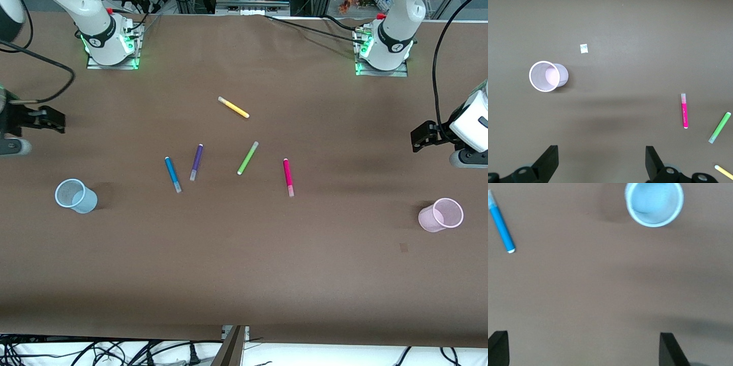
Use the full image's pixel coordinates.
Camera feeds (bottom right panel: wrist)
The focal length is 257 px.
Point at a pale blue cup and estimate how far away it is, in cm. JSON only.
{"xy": [653, 199], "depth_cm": 50.8}
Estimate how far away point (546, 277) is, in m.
0.565
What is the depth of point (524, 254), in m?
0.547
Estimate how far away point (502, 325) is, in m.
0.603
